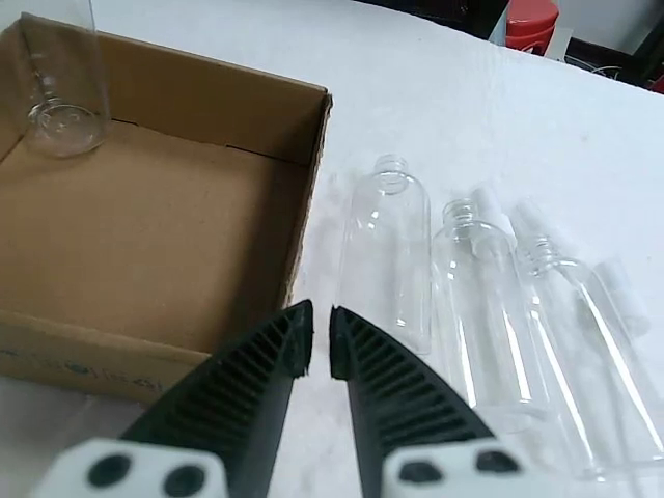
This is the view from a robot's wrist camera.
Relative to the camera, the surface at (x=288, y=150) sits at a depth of 260 mm.
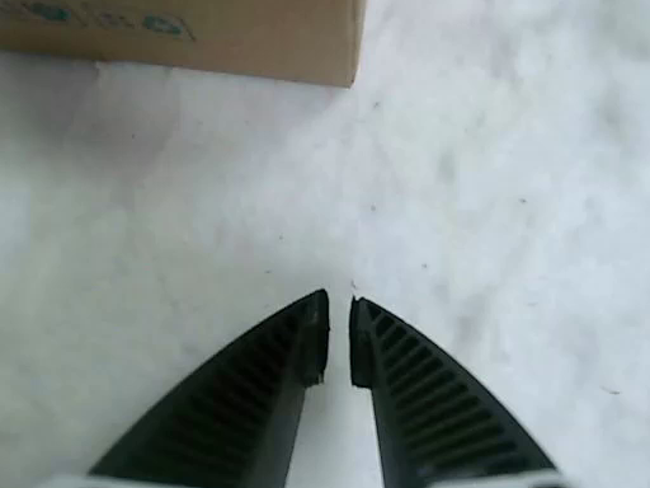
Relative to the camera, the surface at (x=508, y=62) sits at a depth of 146 mm.
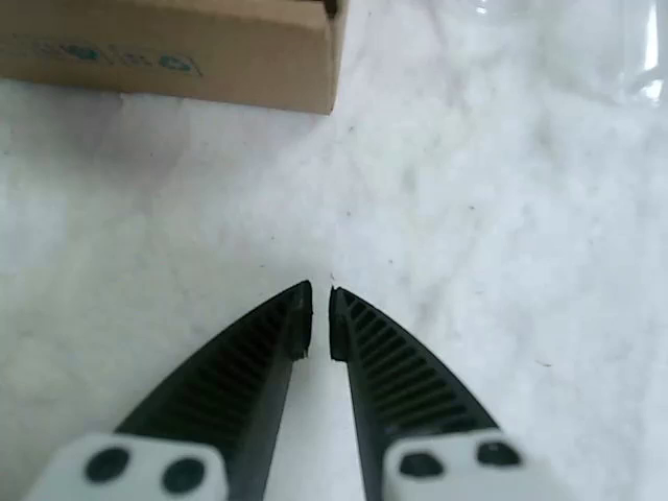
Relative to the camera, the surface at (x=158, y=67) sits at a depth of 123 mm.
